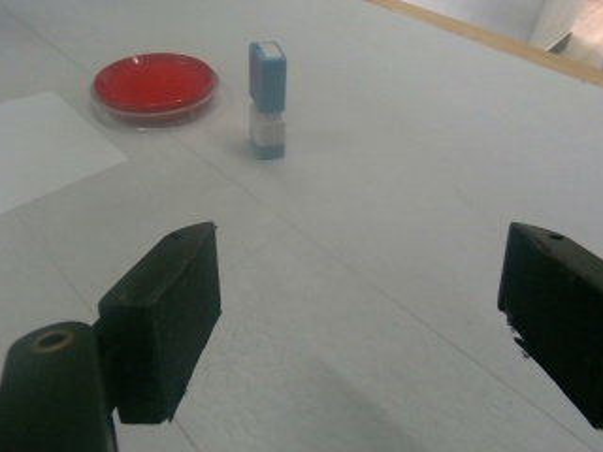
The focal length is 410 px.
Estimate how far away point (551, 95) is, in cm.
32.0
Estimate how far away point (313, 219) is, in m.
0.208
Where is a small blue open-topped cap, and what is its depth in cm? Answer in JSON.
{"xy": [266, 57], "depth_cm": 19.9}
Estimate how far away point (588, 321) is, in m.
0.072
